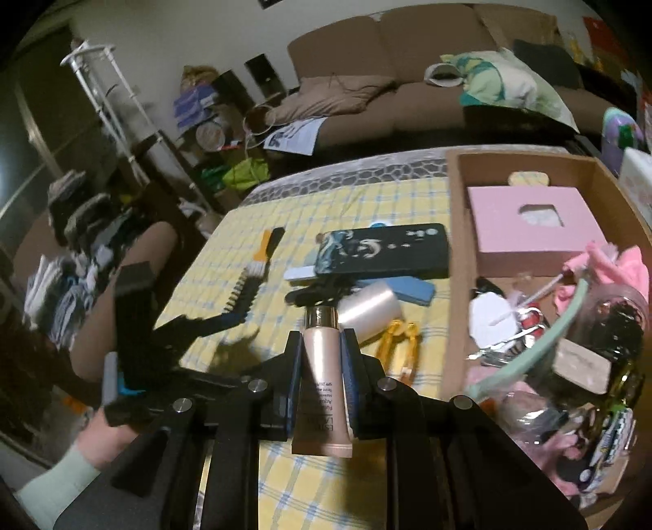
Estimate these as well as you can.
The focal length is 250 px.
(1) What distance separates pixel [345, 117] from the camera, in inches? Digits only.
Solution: 34.3
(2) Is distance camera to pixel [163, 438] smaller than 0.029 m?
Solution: no
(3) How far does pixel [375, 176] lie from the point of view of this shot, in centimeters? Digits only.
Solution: 44.9
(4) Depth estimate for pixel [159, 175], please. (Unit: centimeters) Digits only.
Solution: 135.6
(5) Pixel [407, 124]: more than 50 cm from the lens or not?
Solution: yes
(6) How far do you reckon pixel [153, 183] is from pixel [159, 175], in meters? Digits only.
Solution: 0.737
